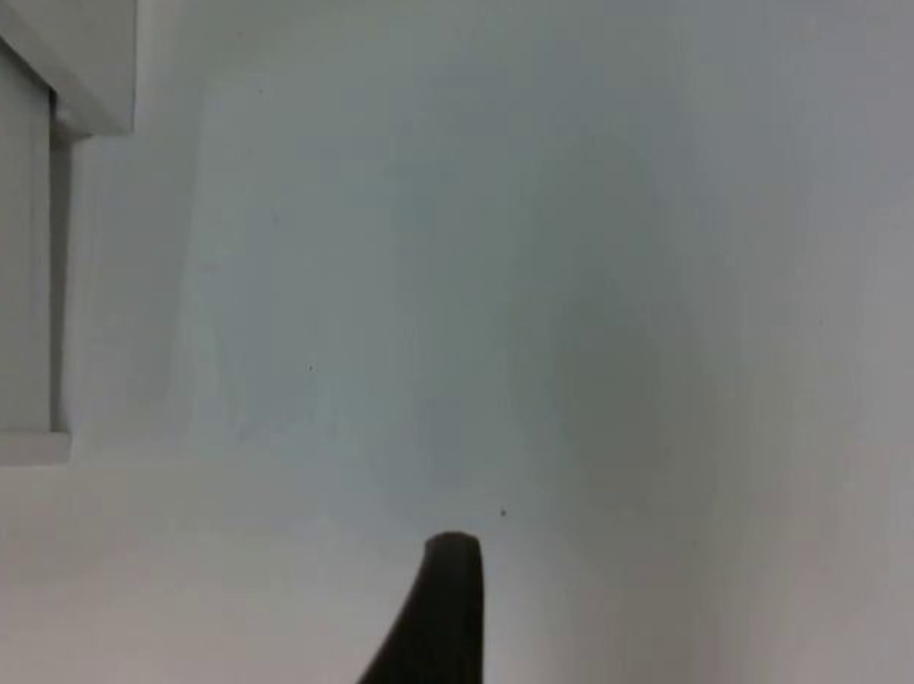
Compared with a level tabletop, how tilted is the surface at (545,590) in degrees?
0
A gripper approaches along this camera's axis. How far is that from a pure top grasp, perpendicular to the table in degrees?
15
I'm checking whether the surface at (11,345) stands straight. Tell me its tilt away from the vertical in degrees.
4
